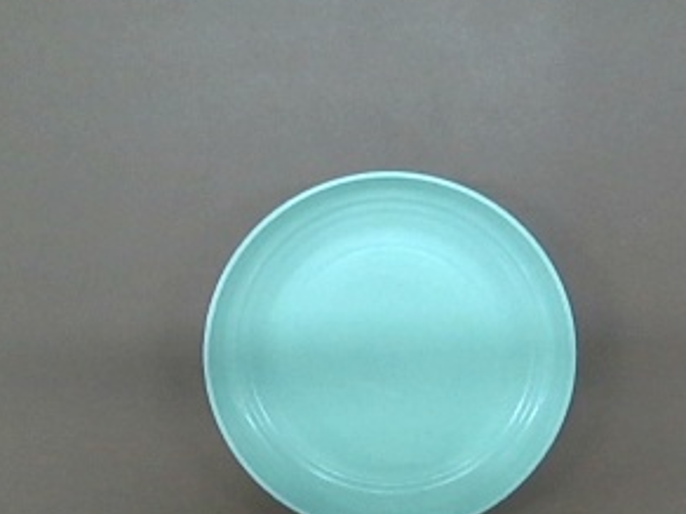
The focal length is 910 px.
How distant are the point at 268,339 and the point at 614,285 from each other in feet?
0.629

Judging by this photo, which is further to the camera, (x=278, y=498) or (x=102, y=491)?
(x=102, y=491)

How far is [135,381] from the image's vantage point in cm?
51.3

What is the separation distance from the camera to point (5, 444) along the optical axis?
0.520 meters

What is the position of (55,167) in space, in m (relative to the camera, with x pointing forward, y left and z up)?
(0.505, 0.153, 0.046)

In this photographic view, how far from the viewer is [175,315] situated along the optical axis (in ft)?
1.669

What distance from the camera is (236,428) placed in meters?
0.489

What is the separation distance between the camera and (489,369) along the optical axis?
1.630ft

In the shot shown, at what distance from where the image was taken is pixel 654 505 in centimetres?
50.5

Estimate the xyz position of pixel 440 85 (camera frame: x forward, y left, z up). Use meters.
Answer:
(0.491, -0.051, 0.088)

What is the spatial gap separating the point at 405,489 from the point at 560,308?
0.435ft

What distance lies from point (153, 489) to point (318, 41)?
0.867ft

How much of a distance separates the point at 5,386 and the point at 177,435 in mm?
100

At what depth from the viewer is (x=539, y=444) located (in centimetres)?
47.9

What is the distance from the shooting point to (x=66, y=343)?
1.683ft

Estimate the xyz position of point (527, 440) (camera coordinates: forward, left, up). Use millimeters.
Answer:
(484, -100, -100)

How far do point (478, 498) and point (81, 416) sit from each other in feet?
0.749

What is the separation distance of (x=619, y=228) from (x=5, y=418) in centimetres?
35.8

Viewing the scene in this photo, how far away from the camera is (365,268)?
49.6cm
